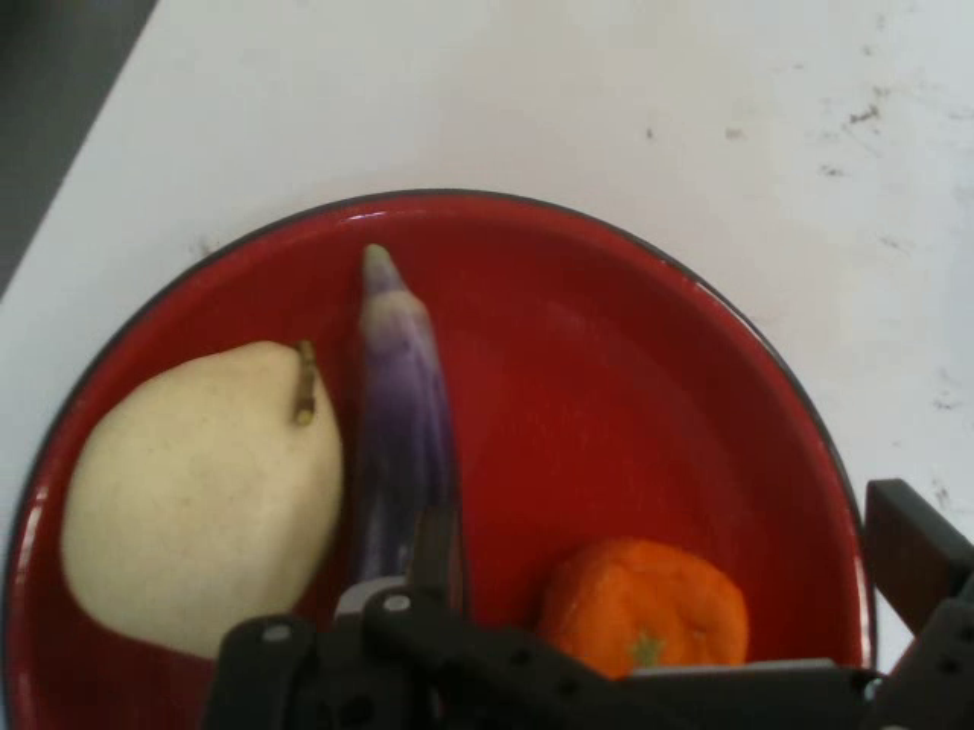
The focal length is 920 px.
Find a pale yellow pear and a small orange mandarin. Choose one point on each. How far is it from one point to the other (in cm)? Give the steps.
Pale yellow pear: pixel (198, 496), depth: about 23.6 cm
Small orange mandarin: pixel (649, 603), depth: about 23.9 cm
Offset across the image: about 11.9 cm
Depth offset = 23.9 - 23.6 = 0.3 cm
Distance = sqrt(offset across the image^2 + depth offset^2) = sqrt(11.9^2 + 0.3^2) = 11.9 cm
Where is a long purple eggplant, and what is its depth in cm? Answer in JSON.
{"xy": [397, 428], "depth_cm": 26.7}
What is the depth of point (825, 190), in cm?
32.4
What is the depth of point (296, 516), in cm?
24.3
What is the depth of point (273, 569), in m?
0.24
